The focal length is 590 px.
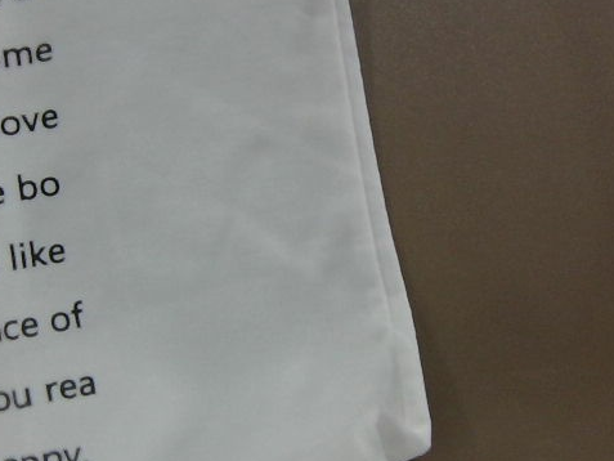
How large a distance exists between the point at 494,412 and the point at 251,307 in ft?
0.282

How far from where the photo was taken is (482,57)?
19.8 cm

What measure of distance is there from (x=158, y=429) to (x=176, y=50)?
125 millimetres

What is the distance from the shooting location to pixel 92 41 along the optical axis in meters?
0.201

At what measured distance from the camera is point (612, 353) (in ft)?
0.627

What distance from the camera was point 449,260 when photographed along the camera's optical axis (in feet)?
0.638

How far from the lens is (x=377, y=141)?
0.648ft

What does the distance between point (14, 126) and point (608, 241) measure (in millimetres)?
199

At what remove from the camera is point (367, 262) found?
194 mm

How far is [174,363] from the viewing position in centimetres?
19.4

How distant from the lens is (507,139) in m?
0.196

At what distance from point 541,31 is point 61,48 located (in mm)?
160

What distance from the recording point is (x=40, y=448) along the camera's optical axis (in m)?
0.194

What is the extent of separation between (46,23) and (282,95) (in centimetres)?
8.3

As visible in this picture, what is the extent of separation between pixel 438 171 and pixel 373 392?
0.075m

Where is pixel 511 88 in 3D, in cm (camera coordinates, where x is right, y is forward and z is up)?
(6.8, 19.7, 4.7)

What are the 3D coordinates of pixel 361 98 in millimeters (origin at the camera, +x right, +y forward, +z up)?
(18, 198, 44)

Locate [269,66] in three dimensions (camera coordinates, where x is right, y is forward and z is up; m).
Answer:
(-0.012, 0.199, 0.055)
